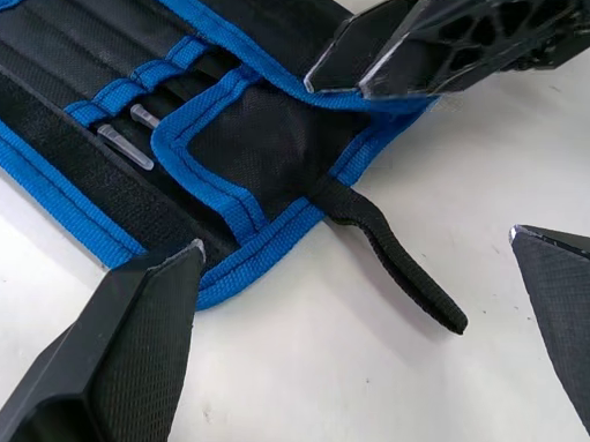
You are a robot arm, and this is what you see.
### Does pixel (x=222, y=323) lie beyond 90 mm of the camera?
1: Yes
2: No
1

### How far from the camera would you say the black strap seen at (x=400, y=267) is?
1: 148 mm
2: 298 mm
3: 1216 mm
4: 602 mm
1

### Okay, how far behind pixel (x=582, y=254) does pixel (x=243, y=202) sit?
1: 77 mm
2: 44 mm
1

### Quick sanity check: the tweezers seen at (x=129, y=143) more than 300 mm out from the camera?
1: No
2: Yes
1

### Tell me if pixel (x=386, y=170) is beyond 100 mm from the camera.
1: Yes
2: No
1

